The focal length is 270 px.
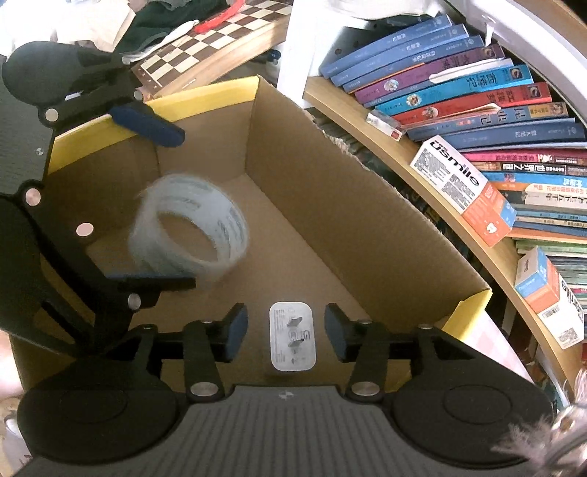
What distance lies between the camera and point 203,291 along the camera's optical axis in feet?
0.734

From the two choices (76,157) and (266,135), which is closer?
(76,157)

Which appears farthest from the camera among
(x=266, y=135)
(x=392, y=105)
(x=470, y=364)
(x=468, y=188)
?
(x=392, y=105)

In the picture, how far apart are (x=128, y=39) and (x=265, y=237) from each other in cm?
43.5

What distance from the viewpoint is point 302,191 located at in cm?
22.3

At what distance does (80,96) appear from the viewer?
9.2cm

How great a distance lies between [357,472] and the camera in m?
0.033

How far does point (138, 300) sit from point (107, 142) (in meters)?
0.125

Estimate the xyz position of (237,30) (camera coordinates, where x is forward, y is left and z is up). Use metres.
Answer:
(0.314, 0.070, 0.321)

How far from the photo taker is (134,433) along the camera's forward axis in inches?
1.48

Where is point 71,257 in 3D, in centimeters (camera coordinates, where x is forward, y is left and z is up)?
(8.2, 8.1, -0.5)

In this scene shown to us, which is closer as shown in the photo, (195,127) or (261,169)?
(195,127)

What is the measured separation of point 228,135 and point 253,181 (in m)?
0.066

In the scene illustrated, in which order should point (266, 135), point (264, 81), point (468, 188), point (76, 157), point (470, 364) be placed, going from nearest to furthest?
point (470, 364) < point (76, 157) < point (264, 81) < point (266, 135) < point (468, 188)

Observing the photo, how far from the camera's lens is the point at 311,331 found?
16.0 cm

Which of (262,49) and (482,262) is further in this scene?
(262,49)

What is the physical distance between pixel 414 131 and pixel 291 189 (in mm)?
214

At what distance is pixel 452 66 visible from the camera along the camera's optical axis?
0.759 ft

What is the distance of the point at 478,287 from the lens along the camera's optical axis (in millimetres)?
125

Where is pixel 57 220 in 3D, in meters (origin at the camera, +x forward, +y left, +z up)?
(0.078, 0.087, 0.009)

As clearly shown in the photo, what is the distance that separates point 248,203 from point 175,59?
0.267 metres

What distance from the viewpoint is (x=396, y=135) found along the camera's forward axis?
0.320 m

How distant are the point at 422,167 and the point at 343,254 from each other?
167 millimetres
